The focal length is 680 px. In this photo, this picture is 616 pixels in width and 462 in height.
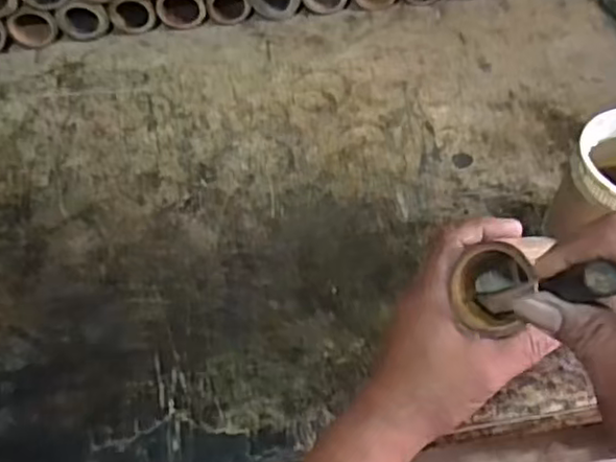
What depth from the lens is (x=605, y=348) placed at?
0.834ft

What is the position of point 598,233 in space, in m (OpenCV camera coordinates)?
(0.107, 0.001, 0.245)

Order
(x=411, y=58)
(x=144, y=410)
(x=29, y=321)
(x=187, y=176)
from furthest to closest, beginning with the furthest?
(x=411, y=58) > (x=187, y=176) > (x=29, y=321) > (x=144, y=410)

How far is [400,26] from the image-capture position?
78.6 centimetres

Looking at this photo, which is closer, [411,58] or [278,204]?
[278,204]

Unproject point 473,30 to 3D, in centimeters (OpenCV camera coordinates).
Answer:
(19.2, -23.2, 77.2)

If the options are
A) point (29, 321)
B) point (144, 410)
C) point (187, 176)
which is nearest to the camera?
point (144, 410)

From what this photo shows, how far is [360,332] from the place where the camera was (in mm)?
566

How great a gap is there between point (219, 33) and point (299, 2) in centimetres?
10.0

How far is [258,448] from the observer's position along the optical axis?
0.520 meters

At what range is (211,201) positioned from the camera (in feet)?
2.142

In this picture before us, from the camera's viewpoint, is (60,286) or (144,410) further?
(60,286)

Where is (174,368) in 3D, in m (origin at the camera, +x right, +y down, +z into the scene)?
(-0.105, 0.109, 0.563)

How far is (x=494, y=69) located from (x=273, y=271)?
1.109 ft

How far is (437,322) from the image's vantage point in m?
0.404

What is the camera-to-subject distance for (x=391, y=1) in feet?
2.638

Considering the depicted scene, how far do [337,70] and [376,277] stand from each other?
0.872 ft

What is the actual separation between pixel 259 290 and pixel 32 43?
1.451ft

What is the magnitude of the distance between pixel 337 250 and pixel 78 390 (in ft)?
0.780

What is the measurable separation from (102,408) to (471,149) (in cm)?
39.9

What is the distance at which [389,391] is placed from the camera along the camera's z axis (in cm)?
40.6

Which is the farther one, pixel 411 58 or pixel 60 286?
pixel 411 58

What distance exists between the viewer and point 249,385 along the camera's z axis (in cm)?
54.7
